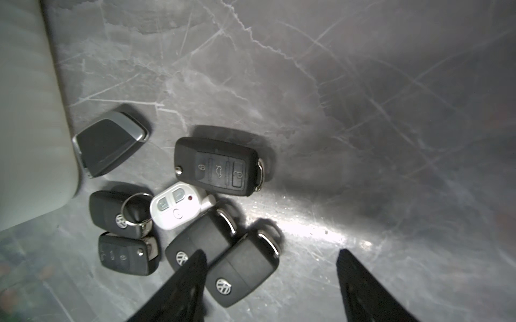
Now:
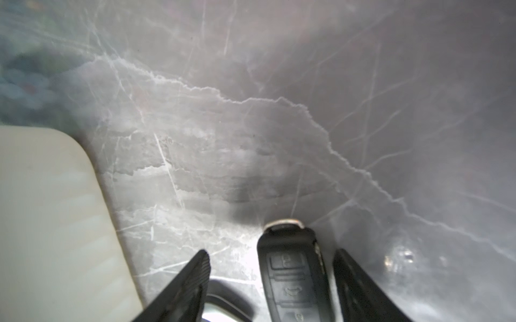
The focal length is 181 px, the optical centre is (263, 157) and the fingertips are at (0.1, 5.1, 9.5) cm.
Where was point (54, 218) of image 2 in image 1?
out of view
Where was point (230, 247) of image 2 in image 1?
[140, 74]
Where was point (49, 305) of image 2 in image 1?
out of view
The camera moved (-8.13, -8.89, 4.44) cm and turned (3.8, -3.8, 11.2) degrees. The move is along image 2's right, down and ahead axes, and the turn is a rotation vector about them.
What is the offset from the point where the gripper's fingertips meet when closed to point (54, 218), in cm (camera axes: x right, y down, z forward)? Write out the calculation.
Same point in image 1: out of view, so can't triangulate
Estimated depth ≈ 10.8 cm
Right of the camera ≈ -12.6 cm
Down from the camera ≈ 3.4 cm
From the fingertips = (right, down, depth) − fingertips = (-12.6, 3.4, 10.8) − (0.1, 5.1, 9.5) = (-12.7, -1.7, 1.3) cm
Between the fingers? no
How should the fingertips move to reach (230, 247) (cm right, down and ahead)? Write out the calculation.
Same point in image 1: (140, 74)
Lens distortion: small, but non-square pixels can throw off triangulation
Estimated depth ≈ 11.7 cm
Right of the camera ≈ -2.2 cm
Down from the camera ≈ 5.5 cm
From the fingertips = (right, down, depth) − fingertips = (-2.2, 5.5, 11.7) − (0.1, 5.1, 9.5) = (-2.3, 0.4, 2.2) cm
Between the fingers? no
